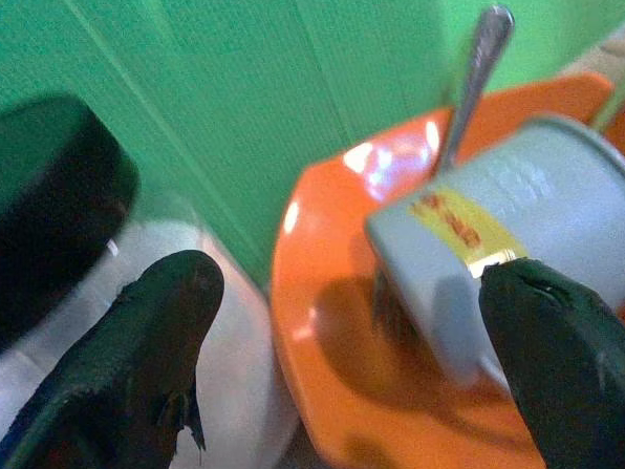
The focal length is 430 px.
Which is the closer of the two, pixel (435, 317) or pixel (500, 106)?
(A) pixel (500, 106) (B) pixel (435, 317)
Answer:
B
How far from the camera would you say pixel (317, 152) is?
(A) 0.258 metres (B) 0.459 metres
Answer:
A
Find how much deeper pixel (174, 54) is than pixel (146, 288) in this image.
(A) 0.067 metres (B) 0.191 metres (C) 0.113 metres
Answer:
C
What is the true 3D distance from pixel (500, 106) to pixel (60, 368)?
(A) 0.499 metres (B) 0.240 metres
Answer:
B
